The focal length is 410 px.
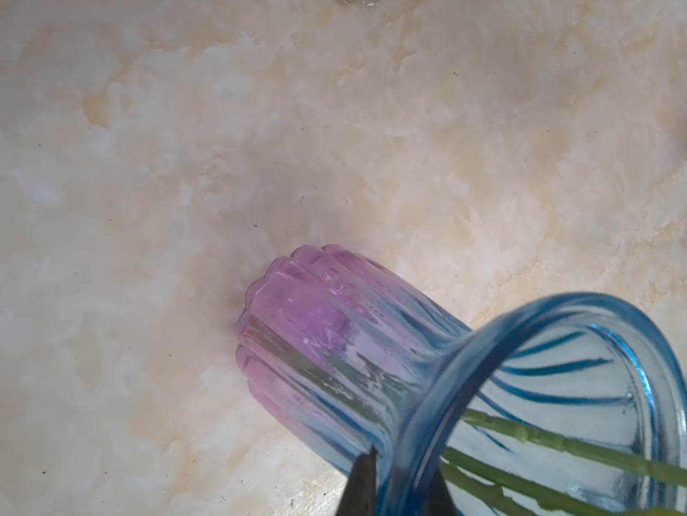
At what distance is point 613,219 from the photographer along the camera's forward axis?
394 mm

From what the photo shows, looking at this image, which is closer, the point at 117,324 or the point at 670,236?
the point at 117,324

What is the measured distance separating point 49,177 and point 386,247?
0.209 metres

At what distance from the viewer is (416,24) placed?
12.74 inches

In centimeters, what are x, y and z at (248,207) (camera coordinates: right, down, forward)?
(-6.1, -3.2, 28.4)

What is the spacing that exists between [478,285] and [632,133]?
0.259 m

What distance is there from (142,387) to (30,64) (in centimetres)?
18.2

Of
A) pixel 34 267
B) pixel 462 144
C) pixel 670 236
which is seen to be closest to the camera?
pixel 34 267

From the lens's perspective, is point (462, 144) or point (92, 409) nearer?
point (92, 409)

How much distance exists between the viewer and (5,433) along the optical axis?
247 millimetres

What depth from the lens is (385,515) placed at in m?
0.073

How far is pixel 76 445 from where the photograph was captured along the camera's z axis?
0.256 metres

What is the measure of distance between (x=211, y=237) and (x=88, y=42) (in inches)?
4.89

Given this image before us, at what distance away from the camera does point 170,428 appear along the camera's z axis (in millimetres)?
270

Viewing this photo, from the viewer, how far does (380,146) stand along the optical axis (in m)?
0.313

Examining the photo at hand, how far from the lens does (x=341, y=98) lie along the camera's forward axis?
30.4cm

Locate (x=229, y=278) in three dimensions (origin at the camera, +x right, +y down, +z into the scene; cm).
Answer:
(-7.2, 1.2, 28.0)
